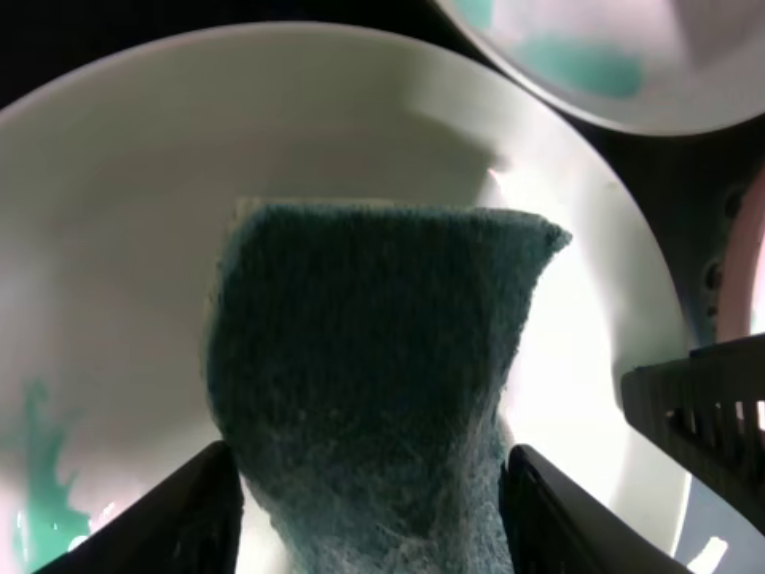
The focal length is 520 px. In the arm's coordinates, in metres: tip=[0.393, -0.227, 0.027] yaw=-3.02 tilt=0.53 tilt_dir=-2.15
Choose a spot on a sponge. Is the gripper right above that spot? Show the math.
Sponge: pixel (368, 367)
Going straight down, the gripper lands at: (327, 426)
Gap right in the picture ≈ -0.003 m
Gap up in the picture ≈ 0.022 m
Picture right, in the arm's axes = (cos(yaw), sin(yaw)) = (cos(-3.02), sin(-3.02)) = (-0.993, -0.121)
Picture up, in the arm's axes = (-sin(yaw), cos(yaw)) = (0.121, -0.993)
Move = gap right · picture right + gap up · picture up = -0.003 · (-0.993, -0.121) + 0.022 · (0.121, -0.993) = (0.006, -0.021) m
New position = tip + move = (0.393, -0.227) + (0.006, -0.021) = (0.399, -0.248) m
Distance to move = √(0.006² + (-0.021)²) = 0.022 m
Lined up (within 0.02 m)? 0.022 ≥ 0.02, so no
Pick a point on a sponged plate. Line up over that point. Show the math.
Sponged plate: pixel (66, 287)
Going straight down, the gripper lands at: (327, 426)
Gap right in the picture ≈ -0.053 m
Gap up in the picture ≈ 0.033 m
Picture right, in the arm's axes = (cos(yaw), sin(yaw)) = (cos(-3.02), sin(-3.02)) = (-0.993, -0.121)
Picture up, in the arm's axes = (-sin(yaw), cos(yaw)) = (0.121, -0.993)
Move = gap right · picture right + gap up · picture up = -0.053 · (-0.993, -0.121) + 0.033 · (0.121, -0.993) = (0.057, -0.026) m
New position = tip + move = (0.393, -0.227) + (0.057, -0.026) = (0.450, -0.253) m
Distance to move = √(0.057² + (-0.026)²) = 0.063 m
Lined up to begin with (within 0.02 m)? 0.063 ≥ 0.02, so no
